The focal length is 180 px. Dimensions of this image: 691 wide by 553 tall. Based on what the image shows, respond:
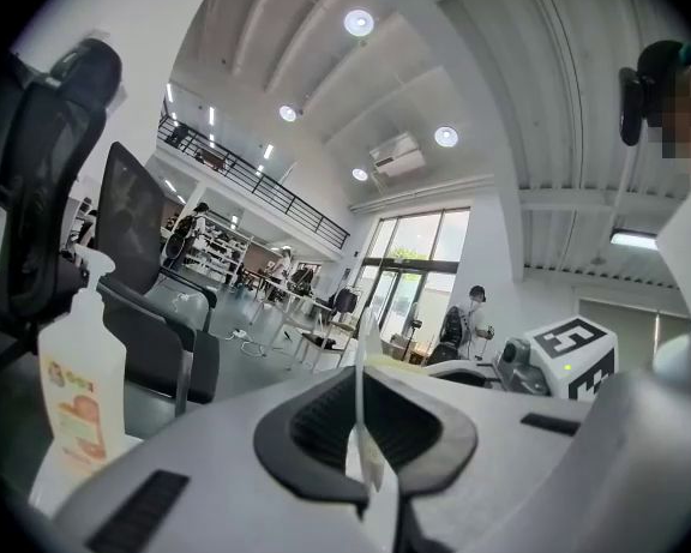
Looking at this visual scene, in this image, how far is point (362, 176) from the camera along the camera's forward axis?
5.342 m

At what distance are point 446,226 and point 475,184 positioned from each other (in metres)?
1.320

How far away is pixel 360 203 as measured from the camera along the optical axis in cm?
668.8

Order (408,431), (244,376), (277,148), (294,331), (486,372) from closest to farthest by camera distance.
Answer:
(408,431) < (486,372) < (244,376) < (294,331) < (277,148)

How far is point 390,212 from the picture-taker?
19.360 feet

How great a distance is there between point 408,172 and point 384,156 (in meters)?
1.281

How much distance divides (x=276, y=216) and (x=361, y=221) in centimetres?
312.2

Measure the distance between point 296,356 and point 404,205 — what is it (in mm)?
5290

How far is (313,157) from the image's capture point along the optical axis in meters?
5.702

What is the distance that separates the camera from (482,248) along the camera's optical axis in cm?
317.9

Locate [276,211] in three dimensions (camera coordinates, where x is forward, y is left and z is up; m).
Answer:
(5.295, 2.136, 1.996)

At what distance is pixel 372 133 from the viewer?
457.9cm

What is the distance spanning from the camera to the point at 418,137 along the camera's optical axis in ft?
13.161

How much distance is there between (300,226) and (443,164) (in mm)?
4767

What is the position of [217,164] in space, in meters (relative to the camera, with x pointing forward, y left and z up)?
(4.281, 3.780, 3.264)

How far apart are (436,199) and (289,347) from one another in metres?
5.113

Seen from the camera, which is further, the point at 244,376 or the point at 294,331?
the point at 294,331

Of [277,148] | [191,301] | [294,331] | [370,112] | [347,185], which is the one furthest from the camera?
[347,185]

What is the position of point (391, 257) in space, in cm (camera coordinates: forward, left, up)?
(549.5, -142.8, 60.3)

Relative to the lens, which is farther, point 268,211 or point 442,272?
point 268,211

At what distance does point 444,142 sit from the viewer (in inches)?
128.39

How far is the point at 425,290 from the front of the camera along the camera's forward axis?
13.934 feet

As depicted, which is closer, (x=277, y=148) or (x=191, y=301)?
(x=191, y=301)
